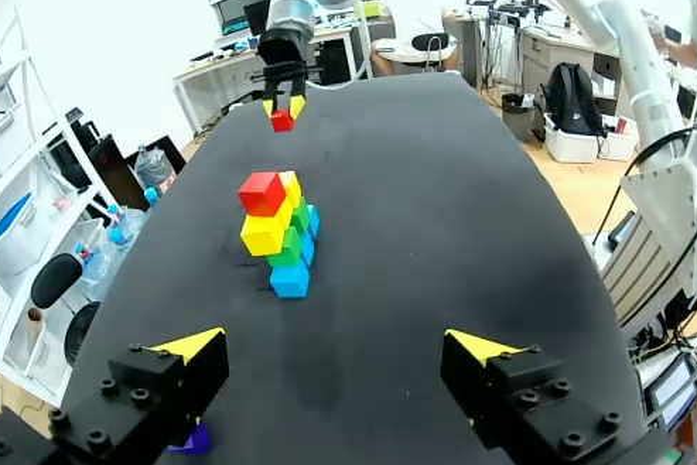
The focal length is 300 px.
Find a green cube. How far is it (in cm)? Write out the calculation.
Position in the image: (289, 257)
Edges: (279, 266), (299, 236)
Apparent span = √((299 − 279)² + (266 − 236)²) = 36 px
Physical span ≈ 3.6 cm
Depth = focal length × physical span / apparent span = 300 × 3.6 / 36 = 30.0 cm
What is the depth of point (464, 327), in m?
0.245
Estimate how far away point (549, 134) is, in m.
1.476
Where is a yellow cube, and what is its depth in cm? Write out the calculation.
Position in the image: (260, 232)
Edges: (264, 217), (279, 251)
Apparent span = √((279 − 264)² + (251 − 217)²) = 37 px
Physical span ≈ 3.4 cm
Depth = focal length × physical span / apparent span = 300 × 3.4 / 37 = 27.6 cm
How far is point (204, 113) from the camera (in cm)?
298.0
